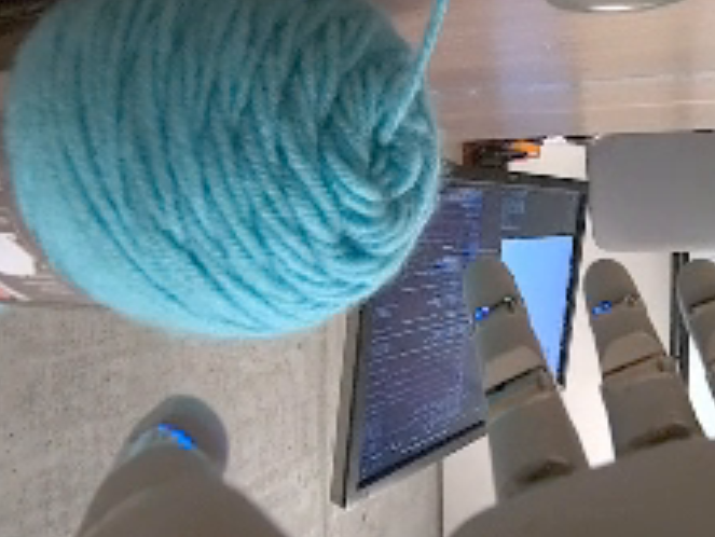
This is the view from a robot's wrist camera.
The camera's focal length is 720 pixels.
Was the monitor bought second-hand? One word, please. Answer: Unknown
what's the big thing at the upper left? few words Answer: a ball of teal yarn
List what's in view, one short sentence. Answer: There's a ball of teal yarn, a monitor showing text, a wooden surface, a grey rounded object and some grey robot fingers.
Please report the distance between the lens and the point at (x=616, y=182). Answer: 171.8 centimetres
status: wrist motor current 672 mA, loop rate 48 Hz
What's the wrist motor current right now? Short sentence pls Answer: The wrist motor current is 672 mA.
